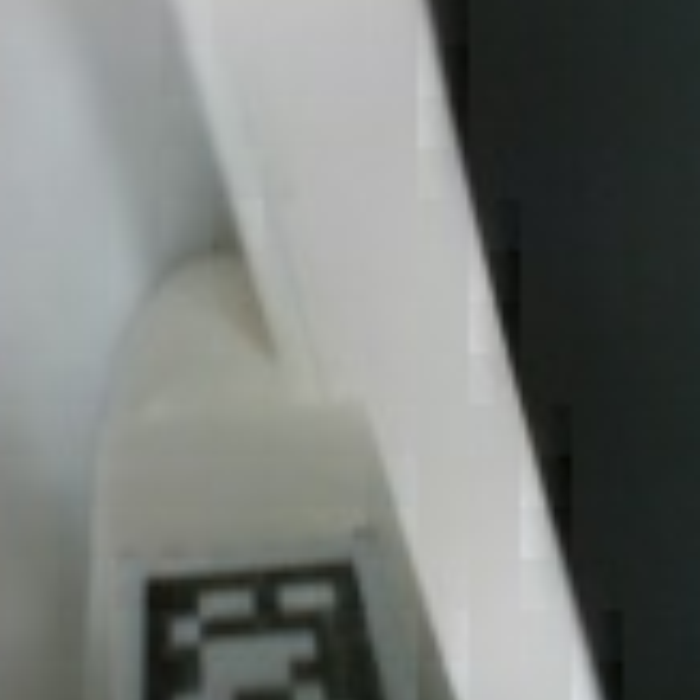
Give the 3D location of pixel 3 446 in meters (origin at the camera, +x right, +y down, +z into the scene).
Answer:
(-0.051, 0.008, 0.146)

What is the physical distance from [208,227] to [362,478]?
5.6cm

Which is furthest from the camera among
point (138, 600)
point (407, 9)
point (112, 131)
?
point (112, 131)

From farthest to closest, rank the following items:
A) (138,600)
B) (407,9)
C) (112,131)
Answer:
(112,131), (407,9), (138,600)

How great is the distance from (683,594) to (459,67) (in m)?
0.06

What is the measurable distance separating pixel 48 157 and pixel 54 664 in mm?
45

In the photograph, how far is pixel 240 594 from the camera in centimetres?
8.6

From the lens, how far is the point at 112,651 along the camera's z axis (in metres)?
0.08

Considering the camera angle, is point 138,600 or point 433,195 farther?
point 433,195

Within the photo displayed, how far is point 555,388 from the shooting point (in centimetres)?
16.2

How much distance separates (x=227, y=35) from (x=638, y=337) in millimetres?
77

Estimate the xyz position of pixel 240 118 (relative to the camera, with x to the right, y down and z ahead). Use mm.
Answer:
(-13, -15, 117)

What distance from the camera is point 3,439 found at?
14.6 cm

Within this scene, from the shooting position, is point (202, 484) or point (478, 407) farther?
point (478, 407)

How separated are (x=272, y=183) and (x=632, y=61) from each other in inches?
2.43

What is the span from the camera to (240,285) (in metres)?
0.14

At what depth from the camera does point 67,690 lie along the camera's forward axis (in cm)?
15.5

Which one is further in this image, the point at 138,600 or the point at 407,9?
the point at 407,9

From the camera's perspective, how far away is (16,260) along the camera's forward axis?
14.1 cm

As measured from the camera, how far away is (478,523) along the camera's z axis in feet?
0.43

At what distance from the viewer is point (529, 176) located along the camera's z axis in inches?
6.08

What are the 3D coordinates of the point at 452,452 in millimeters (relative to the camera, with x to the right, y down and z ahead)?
(13, 7, 129)

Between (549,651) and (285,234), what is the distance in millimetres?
48
